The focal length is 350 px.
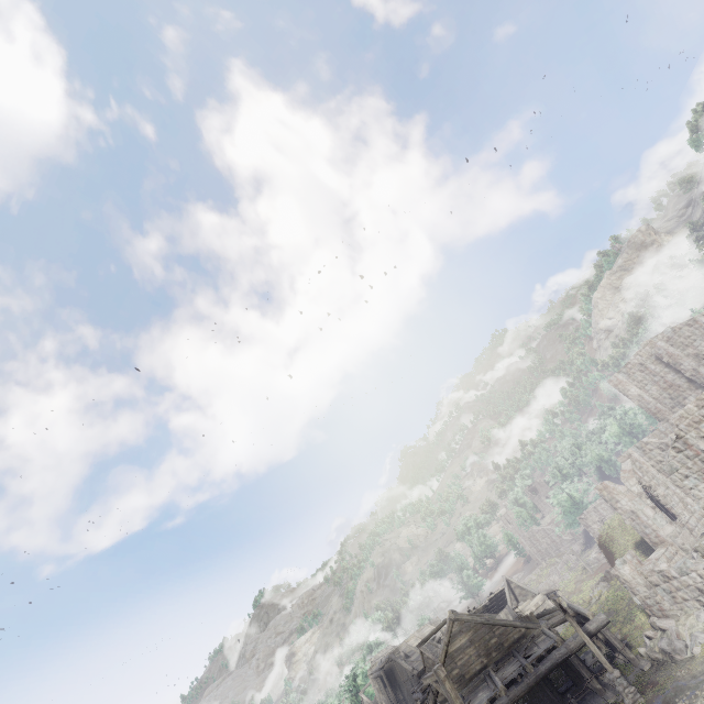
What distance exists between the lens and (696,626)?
56.7 ft

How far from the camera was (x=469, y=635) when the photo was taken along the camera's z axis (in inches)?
880

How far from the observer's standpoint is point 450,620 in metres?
22.9

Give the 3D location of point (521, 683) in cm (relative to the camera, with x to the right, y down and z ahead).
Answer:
(918, 1792, 1902)

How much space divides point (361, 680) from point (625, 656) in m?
68.9

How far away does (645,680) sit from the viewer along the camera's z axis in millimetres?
17141

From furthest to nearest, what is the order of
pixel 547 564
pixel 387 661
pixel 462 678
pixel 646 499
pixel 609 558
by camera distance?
pixel 547 564, pixel 387 661, pixel 609 558, pixel 646 499, pixel 462 678

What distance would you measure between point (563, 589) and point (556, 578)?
21.1ft

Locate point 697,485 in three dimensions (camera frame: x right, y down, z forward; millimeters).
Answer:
(16831, 6502, 17125)

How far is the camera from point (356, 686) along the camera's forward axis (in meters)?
67.0

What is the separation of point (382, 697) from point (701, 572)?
166ft

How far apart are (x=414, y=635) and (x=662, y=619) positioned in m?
43.4

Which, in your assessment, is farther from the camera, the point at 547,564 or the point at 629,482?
the point at 547,564

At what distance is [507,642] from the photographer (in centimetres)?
2178

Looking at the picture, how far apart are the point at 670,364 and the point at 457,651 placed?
101 ft

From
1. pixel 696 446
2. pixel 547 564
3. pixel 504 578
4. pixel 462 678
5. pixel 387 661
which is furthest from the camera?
pixel 547 564

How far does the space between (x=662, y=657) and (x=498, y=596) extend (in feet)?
104

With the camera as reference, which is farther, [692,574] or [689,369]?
[689,369]

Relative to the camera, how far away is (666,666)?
17.3 meters

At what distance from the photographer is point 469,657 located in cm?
2180

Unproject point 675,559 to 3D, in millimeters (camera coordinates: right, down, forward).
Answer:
(19887, 12729, 21609)

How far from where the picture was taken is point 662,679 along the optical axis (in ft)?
54.1

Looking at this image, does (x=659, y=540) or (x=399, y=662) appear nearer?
(x=659, y=540)
